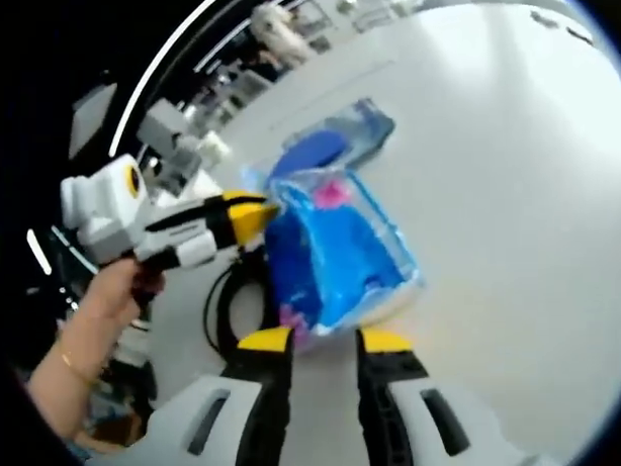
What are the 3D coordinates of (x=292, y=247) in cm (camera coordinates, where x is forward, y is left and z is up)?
(15.3, 1.3, -1.0)

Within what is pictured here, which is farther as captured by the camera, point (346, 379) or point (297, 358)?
point (297, 358)

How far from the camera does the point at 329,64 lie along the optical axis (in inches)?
19.10

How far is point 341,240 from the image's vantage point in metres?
0.152

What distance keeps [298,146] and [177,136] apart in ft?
10.194

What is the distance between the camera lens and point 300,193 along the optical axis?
179mm

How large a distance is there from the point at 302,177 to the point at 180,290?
32.3 centimetres

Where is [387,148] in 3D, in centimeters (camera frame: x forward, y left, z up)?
(18.5, -7.3, 8.2)

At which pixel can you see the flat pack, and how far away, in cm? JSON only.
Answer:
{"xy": [322, 151], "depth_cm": 22.7}

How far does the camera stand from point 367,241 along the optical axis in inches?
5.80

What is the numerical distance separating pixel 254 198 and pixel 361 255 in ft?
0.370

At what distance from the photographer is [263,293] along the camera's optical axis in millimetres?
180

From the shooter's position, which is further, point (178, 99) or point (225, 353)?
point (178, 99)

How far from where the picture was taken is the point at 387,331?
0.115 meters

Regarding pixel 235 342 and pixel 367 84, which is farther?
pixel 367 84

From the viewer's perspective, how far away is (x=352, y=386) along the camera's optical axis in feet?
0.355

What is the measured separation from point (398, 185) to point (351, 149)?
2.83 inches

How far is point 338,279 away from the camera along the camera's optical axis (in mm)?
126

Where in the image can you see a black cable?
(226, 312)
